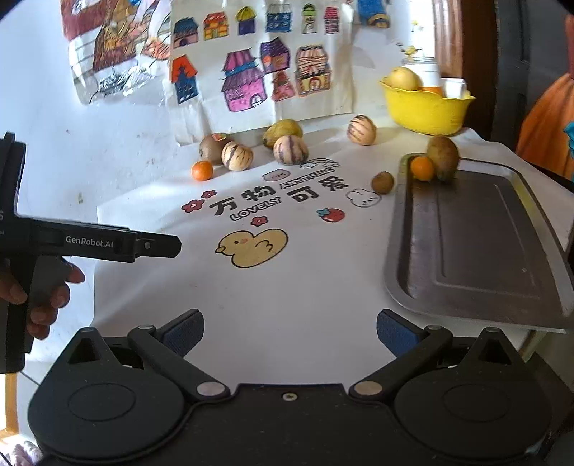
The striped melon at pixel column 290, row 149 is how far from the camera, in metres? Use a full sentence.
From the lens, the striped melon at pixel column 290, row 149 is about 0.373 metres away.

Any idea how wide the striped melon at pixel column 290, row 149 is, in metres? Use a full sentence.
The width across the striped melon at pixel column 290, row 149 works out to 0.052 metres.

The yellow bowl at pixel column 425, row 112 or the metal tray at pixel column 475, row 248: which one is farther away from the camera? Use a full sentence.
In terms of distance to the camera, between the yellow bowl at pixel column 425, row 112 and the metal tray at pixel column 475, row 248 the larger belongs to the yellow bowl.

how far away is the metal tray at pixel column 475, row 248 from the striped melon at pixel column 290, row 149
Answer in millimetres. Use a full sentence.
Going straight from the striped melon at pixel column 290, row 149 to the metal tray at pixel column 475, row 248 covers 279 millimetres.

